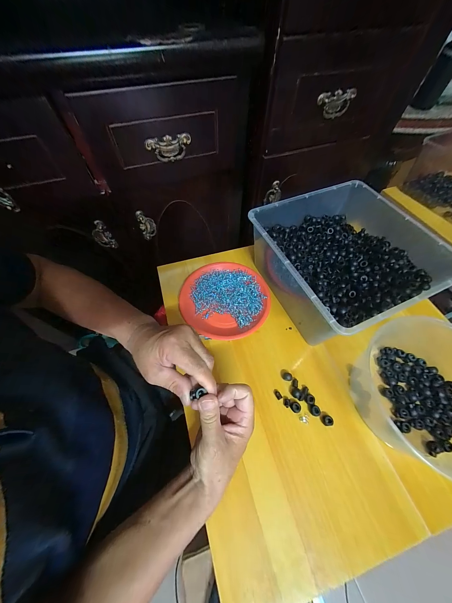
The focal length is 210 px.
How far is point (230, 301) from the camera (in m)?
0.453
